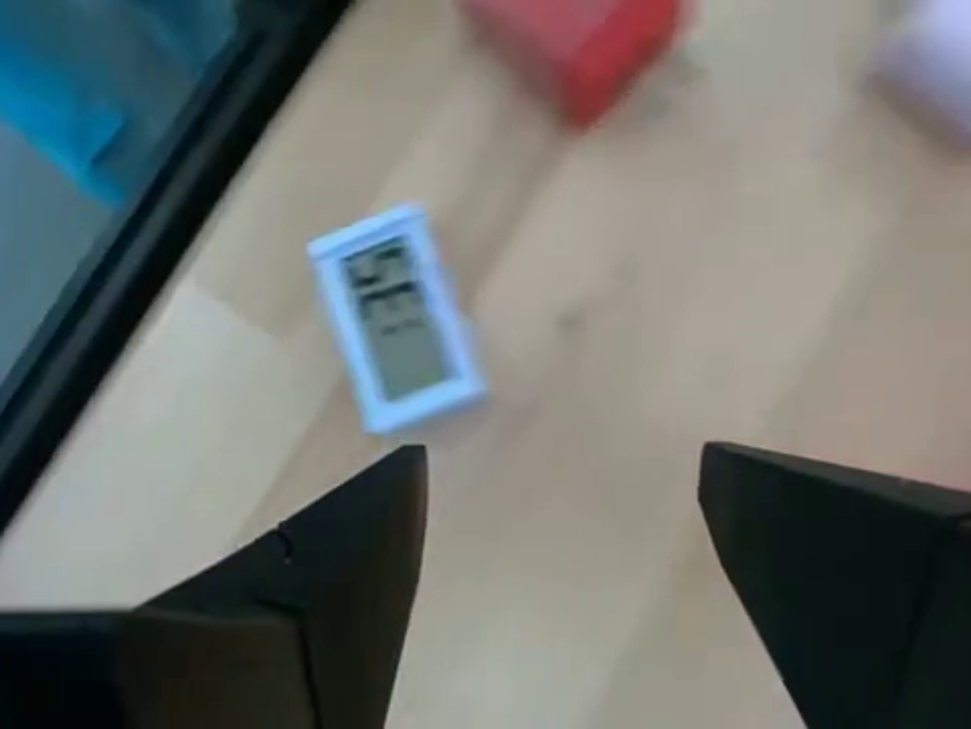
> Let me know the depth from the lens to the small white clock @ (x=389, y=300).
Estimated at 198 millimeters.
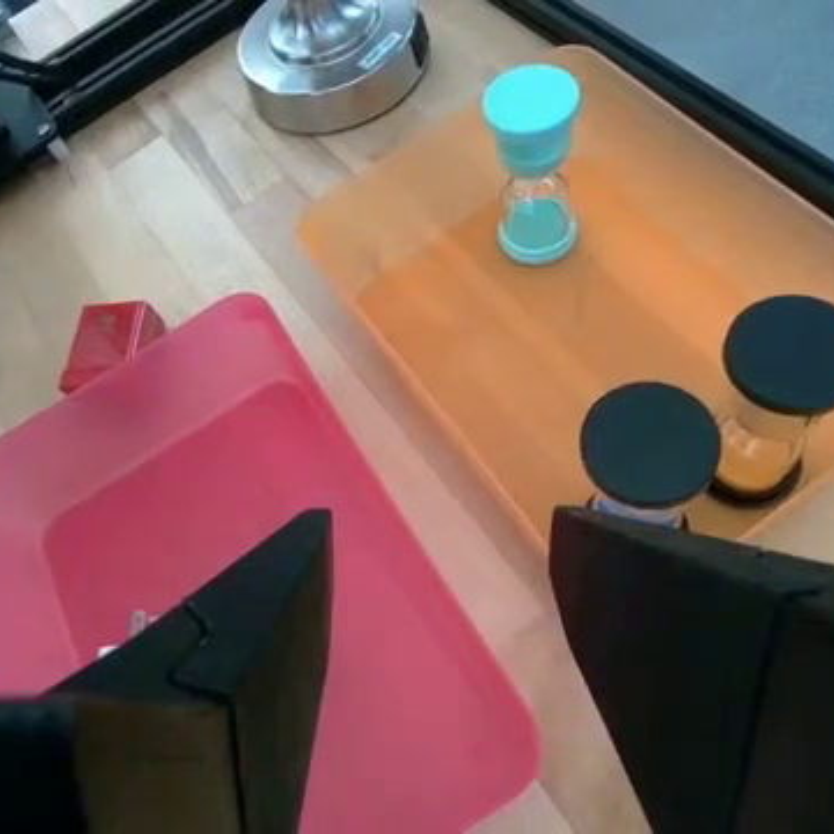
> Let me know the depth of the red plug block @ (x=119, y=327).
Estimated at 435 millimeters.
